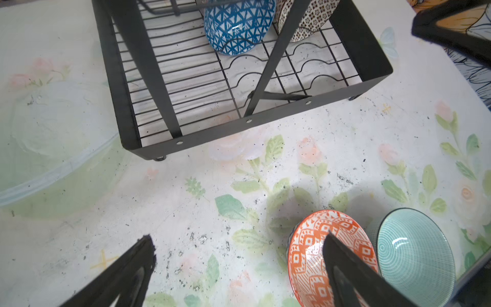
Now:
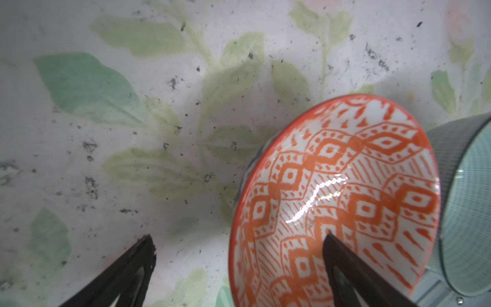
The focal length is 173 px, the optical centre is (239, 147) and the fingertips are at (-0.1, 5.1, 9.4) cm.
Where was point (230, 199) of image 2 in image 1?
[281, 254]
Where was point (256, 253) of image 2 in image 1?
[297, 280]
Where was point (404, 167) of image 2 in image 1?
[356, 235]
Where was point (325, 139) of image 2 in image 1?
[321, 223]
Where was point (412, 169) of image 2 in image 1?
[359, 236]
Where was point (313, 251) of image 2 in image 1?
[328, 285]
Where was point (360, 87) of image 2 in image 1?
[339, 194]
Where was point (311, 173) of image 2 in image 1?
[319, 240]
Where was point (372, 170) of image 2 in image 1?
[347, 237]
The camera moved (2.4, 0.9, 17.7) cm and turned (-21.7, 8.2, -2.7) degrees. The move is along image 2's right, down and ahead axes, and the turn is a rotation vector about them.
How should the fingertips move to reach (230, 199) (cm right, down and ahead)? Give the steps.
In image 1: (281, 254)
Lens distortion: small, but non-square pixels can throw off triangulation
Estimated depth ~ 11.9 cm
Right of the camera ~ -0.6 cm
Down from the camera ~ 3.3 cm
From the fingertips = (right, down, depth) - fingertips = (-0.6, 3.3, 11.9) - (-0.1, 5.1, 9.4) = (-0.5, -1.8, 2.5) cm
Between the fingers? no
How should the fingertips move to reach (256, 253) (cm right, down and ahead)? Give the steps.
In image 1: (297, 280)
Lens distortion: small, but non-square pixels can throw off triangulation
Estimated depth ~ 10.3 cm
Right of the camera ~ 1.0 cm
Down from the camera ~ 5.9 cm
From the fingertips = (right, down, depth) - fingertips = (1.0, 5.9, 10.3) - (-0.1, 5.1, 9.4) = (1.1, 0.8, 0.9) cm
Between the fingers? maybe
